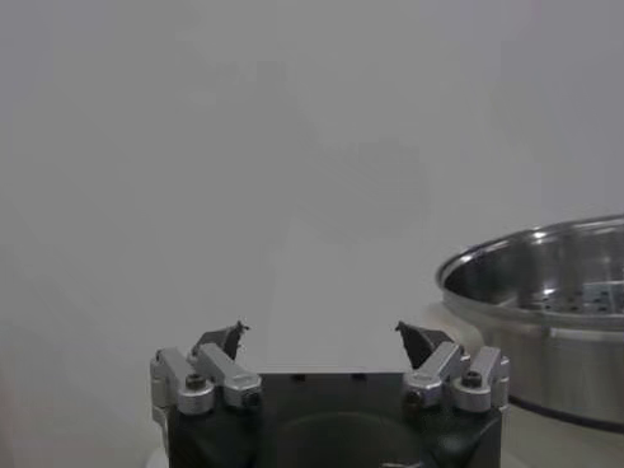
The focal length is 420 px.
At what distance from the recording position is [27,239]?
588 mm

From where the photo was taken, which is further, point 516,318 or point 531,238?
point 531,238

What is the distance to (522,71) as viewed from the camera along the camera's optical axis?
63.3cm

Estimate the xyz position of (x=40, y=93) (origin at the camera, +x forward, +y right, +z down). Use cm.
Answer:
(56.6, -37.9, -19.5)

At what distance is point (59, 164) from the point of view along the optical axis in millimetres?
581

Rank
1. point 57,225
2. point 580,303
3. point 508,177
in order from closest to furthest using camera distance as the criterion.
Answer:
point 580,303, point 57,225, point 508,177

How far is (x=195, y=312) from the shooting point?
633mm

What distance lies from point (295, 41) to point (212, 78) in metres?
0.129

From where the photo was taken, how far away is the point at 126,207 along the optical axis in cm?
60.0

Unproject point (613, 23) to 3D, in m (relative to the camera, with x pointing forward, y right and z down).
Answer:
(0.634, 0.449, -0.313)

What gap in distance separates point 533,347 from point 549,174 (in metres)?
0.474

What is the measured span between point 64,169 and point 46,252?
124 mm

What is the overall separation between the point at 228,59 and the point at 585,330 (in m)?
0.536

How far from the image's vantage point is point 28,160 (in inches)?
22.63

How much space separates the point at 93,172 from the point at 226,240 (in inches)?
8.41

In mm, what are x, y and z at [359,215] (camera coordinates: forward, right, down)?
(640, 71, -28)

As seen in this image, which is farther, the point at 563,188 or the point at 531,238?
the point at 563,188

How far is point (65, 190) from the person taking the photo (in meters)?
0.586

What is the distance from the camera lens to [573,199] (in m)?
0.668

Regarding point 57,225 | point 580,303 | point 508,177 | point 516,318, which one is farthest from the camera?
point 508,177

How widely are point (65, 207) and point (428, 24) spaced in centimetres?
59.0

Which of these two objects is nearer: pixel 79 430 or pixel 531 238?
pixel 531 238

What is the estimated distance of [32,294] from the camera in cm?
59.9
